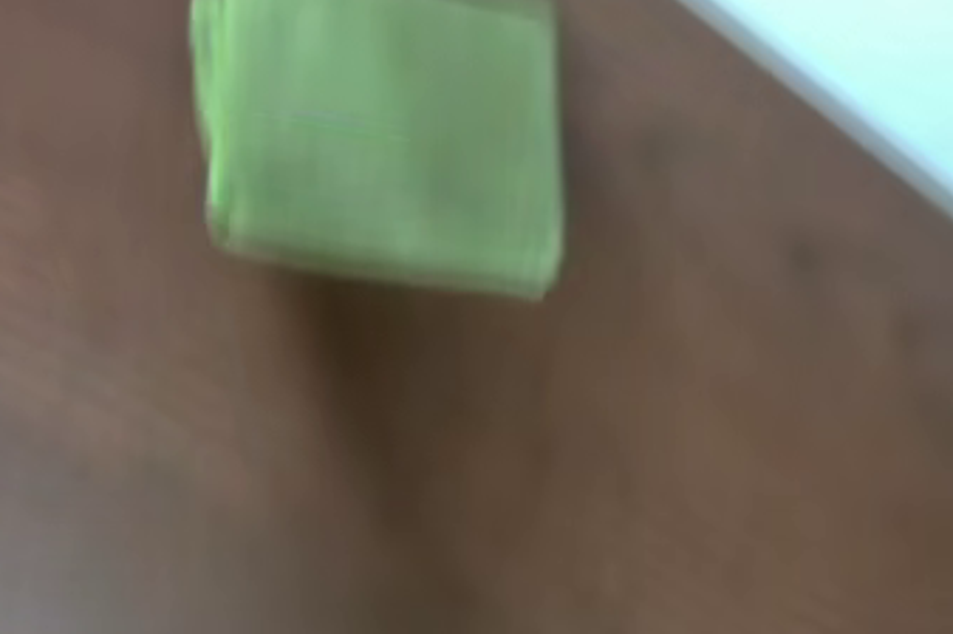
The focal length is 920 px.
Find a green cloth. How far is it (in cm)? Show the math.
Position in the image: (374, 60)
Edges: (196, 92), (559, 132)
Size in the image = √((559 - 196)² + (132 - 92)²) = 365 px
Actual size ≈ 15.6 cm
Depth = focal length × actual size / size in the image = 920 × 15.6 / 365 = 39.3 cm
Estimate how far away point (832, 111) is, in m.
0.559
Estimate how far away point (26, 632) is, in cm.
33.0
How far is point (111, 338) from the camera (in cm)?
35.2
